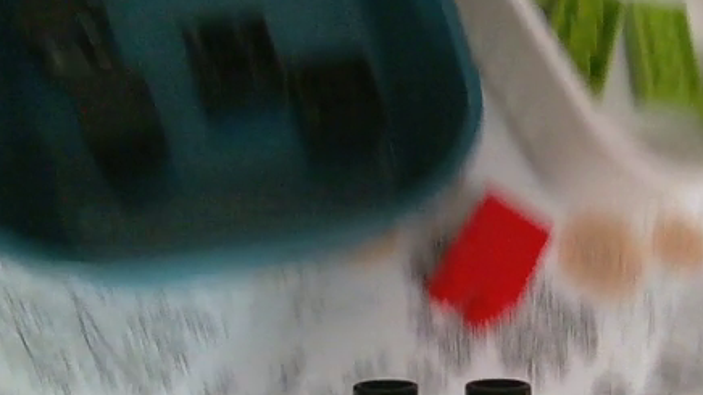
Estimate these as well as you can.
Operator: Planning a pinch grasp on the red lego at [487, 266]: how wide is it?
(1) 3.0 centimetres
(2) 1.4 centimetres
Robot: (1)
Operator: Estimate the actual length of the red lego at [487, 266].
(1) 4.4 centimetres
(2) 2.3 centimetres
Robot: (1)
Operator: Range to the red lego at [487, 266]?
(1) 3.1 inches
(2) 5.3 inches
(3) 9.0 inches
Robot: (3)
